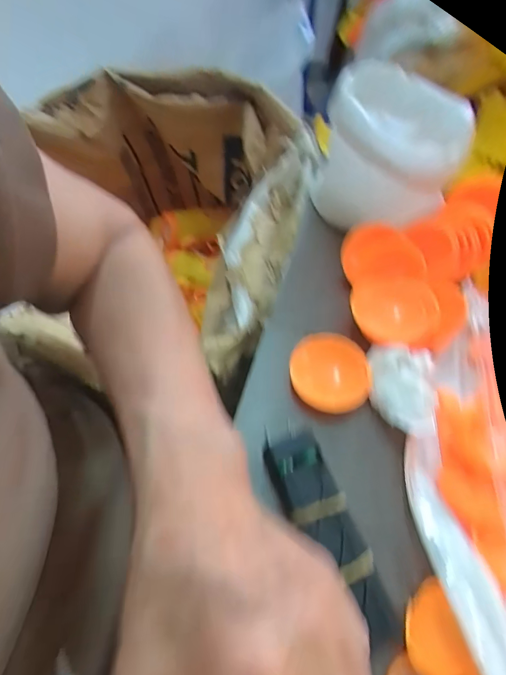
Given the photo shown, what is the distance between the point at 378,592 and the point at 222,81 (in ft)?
1.660

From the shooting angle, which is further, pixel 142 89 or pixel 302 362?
pixel 142 89

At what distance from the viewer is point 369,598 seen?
0.188 meters

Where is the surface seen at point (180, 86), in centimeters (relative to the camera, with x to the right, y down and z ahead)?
(-8.8, -30.2, 44.7)

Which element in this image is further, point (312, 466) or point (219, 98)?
point (219, 98)

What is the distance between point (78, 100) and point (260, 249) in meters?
0.340

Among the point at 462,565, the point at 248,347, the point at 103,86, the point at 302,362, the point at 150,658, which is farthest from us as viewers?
the point at 103,86

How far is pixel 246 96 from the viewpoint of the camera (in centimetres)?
44.3

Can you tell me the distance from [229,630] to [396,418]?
162mm

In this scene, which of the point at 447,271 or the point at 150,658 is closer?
the point at 150,658

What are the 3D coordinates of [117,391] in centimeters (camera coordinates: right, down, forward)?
(-6.8, 2.7, 18.6)

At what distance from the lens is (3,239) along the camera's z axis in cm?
16.5

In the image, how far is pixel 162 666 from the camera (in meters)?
0.119

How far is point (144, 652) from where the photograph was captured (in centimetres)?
12.2

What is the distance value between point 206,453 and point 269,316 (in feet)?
0.561

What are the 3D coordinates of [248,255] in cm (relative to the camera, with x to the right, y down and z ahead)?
(-0.4, -7.4, 33.7)

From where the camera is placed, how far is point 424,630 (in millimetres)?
192

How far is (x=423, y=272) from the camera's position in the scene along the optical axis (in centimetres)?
28.1

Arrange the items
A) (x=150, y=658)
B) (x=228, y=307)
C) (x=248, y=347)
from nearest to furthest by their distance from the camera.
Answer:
(x=150, y=658) → (x=248, y=347) → (x=228, y=307)

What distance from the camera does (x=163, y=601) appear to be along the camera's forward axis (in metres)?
0.126

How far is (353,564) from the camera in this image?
19.2cm

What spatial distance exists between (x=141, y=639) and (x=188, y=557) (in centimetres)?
2.8

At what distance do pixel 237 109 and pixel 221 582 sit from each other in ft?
1.619
